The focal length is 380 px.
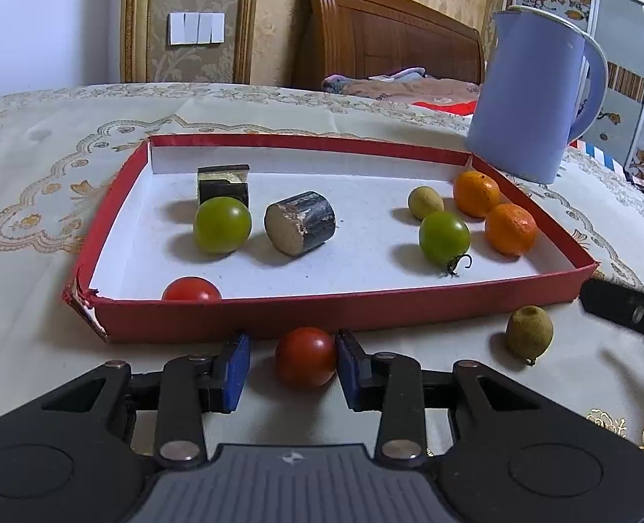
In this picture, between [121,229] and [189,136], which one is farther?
[189,136]

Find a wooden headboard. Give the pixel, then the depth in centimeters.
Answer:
(386, 44), 136.7 centimeters

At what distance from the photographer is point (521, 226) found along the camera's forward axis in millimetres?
256

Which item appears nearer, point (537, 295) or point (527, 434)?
point (527, 434)

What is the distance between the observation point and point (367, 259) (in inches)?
9.39

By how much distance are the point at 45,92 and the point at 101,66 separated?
299mm

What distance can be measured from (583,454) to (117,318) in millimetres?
158

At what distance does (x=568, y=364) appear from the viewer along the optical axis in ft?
0.611

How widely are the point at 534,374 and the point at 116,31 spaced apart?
0.995m

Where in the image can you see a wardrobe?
[638,79]

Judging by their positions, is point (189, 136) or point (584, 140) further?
point (584, 140)

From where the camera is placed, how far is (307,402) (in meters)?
0.149

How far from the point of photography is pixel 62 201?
23.9 centimetres

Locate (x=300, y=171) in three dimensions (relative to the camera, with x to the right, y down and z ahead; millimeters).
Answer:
(-18, -78, 322)

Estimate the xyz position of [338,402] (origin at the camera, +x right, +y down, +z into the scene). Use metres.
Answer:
(0.008, 0.059, 0.151)

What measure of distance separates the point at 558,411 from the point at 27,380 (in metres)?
0.189

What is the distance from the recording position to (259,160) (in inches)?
12.09

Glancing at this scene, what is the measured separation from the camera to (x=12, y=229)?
0.661ft

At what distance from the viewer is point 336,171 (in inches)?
13.01
